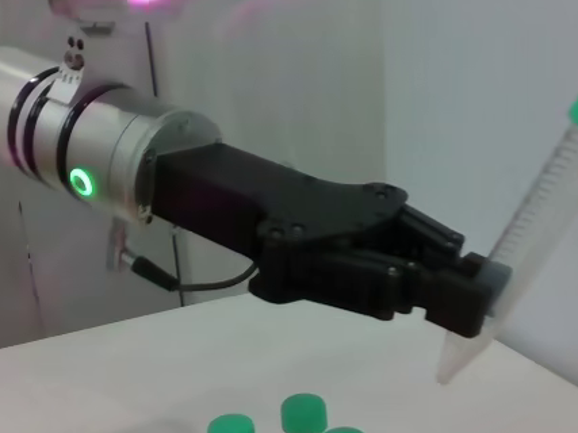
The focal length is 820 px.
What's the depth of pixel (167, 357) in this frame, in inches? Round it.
28 in
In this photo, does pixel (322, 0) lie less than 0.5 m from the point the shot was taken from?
No
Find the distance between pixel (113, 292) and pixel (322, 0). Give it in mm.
1159 mm
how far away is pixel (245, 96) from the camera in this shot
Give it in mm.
1524 mm
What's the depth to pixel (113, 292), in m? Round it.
2.11 m
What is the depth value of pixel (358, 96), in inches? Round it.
46 in
